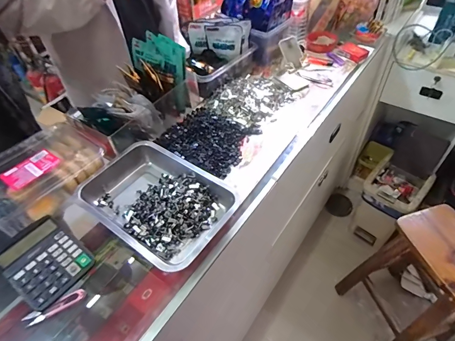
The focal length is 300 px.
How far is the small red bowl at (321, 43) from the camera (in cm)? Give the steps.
Edges: (306, 40), (338, 40)
True size ≈ 11.3 cm
Size in pixels = 338 - 306 = 32 px
Distance = focal length · true size / size in pixels = 300 · 11.3 / 32 = 105.9 cm
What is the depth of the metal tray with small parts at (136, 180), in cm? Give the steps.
Edges: (111, 162), (209, 242)
True size ≈ 26.6 cm
Size in pixels = √((209 - 111)² + (242 - 162)²) = 127 px
Distance = focal length · true size / size in pixels = 300 · 26.6 / 127 = 62.8 cm
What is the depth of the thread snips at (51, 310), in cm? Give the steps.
Edges: (22, 321), (84, 290)
True size ≈ 11.8 cm
Size in pixels = √((84 - 22)² + (321 - 290)²) = 69 px
Distance = focal length · true size / size in pixels = 300 · 11.8 / 69 = 51.3 cm
